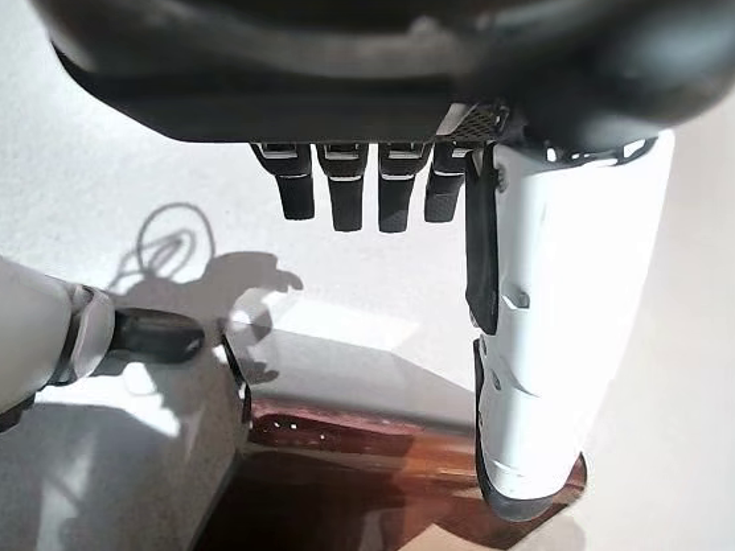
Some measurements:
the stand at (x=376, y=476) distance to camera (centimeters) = 26.1
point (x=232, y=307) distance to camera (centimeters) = 59.3
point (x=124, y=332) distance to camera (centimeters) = 49.5
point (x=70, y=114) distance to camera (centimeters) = 54.7
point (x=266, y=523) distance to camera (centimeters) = 26.4
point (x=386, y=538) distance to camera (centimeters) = 30.2
